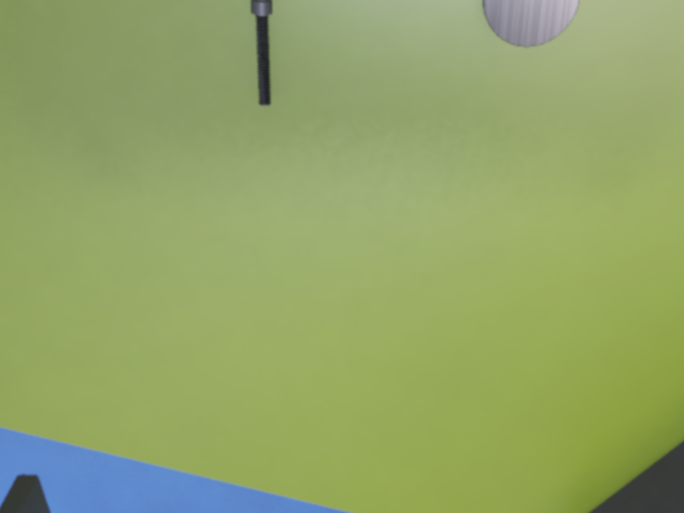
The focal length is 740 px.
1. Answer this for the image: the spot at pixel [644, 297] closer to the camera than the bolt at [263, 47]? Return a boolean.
False
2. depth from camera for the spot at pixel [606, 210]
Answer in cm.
Roughly 19.1 centimetres.
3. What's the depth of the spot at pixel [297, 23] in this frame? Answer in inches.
Roughly 6.7 inches.
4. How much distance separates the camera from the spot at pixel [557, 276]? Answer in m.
Roughly 0.203 metres.
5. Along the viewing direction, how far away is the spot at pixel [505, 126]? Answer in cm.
Roughly 18.0 centimetres.
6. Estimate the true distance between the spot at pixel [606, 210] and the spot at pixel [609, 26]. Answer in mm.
Roughly 48 millimetres.
